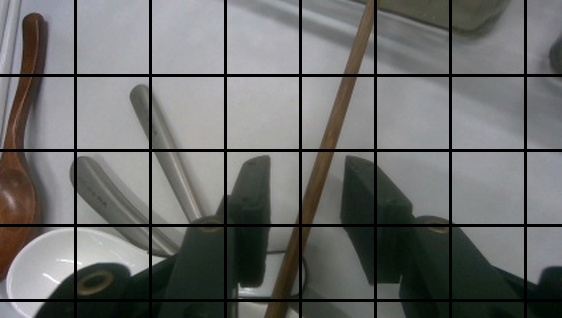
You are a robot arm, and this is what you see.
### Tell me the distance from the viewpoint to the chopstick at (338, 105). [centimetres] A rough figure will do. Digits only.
13

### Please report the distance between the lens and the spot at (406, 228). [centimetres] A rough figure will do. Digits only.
7

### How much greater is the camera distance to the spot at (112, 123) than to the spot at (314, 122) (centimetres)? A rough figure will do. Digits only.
3

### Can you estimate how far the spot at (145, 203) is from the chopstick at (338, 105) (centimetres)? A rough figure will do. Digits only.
11

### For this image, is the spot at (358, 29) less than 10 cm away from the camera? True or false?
False

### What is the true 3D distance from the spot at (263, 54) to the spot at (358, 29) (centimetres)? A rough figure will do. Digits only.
5

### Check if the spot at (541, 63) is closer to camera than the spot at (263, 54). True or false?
True

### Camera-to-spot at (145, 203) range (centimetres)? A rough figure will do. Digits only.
15

